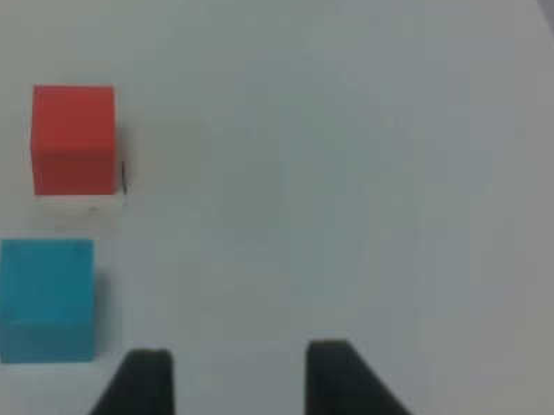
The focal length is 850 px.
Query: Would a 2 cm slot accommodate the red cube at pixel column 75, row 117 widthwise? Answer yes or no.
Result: No
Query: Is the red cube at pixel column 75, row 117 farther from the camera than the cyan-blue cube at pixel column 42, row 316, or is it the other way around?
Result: I think the red cube.
